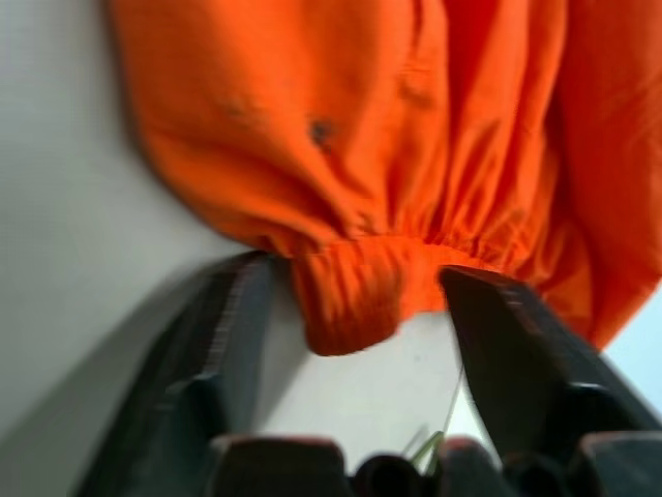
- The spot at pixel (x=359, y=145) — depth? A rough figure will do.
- Roughly 4 inches
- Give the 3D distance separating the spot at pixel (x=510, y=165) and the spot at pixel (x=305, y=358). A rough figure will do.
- Roughly 4 inches
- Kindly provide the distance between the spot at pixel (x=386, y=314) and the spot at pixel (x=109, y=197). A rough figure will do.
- Roughly 3 inches
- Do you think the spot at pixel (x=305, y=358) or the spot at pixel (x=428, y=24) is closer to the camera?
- The spot at pixel (x=428, y=24)
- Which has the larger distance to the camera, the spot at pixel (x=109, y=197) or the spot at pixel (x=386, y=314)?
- The spot at pixel (x=386, y=314)
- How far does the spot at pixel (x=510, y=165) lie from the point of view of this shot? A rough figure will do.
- Roughly 6 inches
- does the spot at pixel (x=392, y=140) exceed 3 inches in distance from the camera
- Yes
